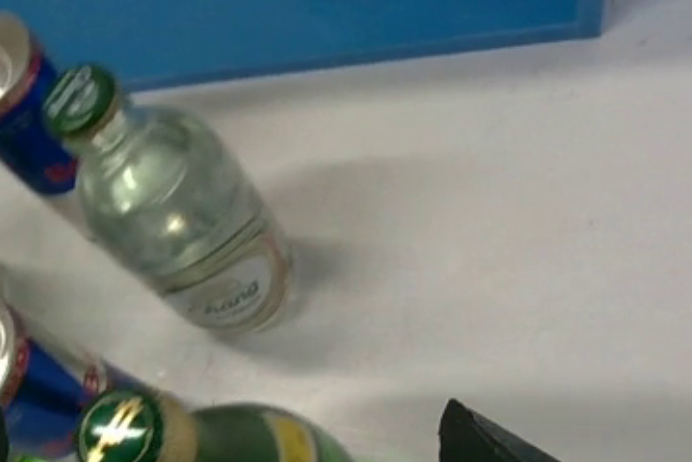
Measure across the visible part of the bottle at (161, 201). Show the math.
Real size ≈ 6.0 cm
Edge pixels: (110, 253), (221, 142)
Size in the image = √((221 − 110)² + (253 − 142)²) = 157 px
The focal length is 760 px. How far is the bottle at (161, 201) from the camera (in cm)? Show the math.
Distance from the camera = focal length × real size / size in the image = 760 × 6.0 / 157 = 29.0 cm
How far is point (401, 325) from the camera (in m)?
0.36
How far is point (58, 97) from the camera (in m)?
0.25
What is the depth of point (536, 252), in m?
0.35
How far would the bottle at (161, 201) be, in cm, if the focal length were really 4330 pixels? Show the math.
Distance from the camera = focal length × real size / size in the image = 4330 × 6.0 / 157 = 165.5 cm
